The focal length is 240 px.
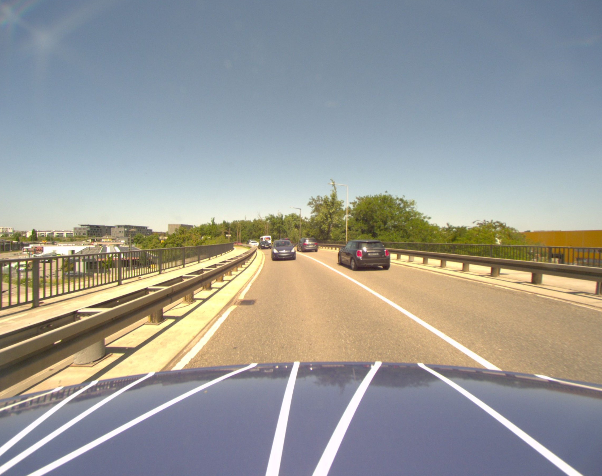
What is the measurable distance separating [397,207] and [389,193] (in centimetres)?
224

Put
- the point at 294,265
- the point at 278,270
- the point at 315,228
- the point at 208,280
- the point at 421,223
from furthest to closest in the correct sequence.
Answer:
1. the point at 315,228
2. the point at 421,223
3. the point at 294,265
4. the point at 278,270
5. the point at 208,280

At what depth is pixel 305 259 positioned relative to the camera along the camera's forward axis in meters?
18.1

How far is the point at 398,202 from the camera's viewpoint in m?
34.5

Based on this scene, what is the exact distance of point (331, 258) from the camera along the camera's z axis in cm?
1853

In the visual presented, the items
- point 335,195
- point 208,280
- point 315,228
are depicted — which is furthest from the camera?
point 315,228

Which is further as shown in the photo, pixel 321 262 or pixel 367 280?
pixel 321 262

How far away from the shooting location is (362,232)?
33144mm

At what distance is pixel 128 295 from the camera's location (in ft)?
21.3

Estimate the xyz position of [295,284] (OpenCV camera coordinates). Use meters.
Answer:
(-0.21, 1.69, 8.81)

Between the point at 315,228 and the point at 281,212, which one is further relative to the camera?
the point at 281,212

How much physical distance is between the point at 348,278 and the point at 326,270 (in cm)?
250

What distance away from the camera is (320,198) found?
147 ft

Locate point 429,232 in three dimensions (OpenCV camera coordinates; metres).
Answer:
(17.05, -0.72, 32.16)

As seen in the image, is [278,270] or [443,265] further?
[278,270]

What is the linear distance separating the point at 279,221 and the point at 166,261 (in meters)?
48.8

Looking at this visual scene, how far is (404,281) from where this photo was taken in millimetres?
8823

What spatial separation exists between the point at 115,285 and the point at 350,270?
30.5 feet

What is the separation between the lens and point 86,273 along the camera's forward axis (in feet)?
19.3

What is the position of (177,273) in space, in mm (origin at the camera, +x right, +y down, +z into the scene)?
(-5380, 1564, 10478)

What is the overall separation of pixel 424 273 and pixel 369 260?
2.61 m

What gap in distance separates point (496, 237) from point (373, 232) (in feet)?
59.5

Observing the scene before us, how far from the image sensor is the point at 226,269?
7602 mm
